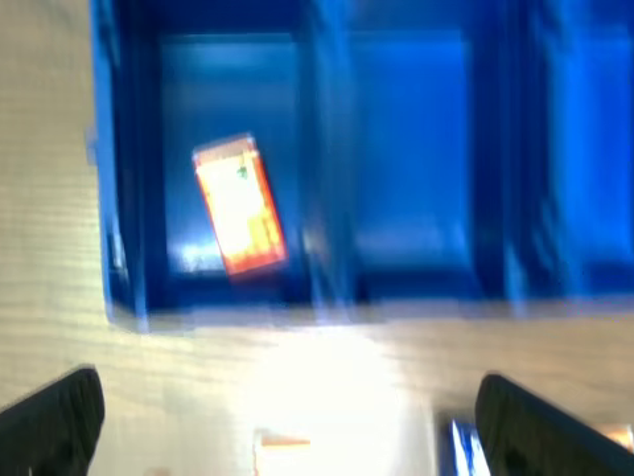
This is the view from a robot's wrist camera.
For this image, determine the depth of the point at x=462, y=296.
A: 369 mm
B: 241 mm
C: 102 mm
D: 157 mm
B
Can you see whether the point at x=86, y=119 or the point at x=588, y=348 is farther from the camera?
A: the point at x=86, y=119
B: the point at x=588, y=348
B
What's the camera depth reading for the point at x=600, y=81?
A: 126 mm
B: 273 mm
B
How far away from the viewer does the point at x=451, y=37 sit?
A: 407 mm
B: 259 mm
B
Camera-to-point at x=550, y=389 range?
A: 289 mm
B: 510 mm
A
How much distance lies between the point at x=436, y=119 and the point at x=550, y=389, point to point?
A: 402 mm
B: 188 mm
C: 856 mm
B
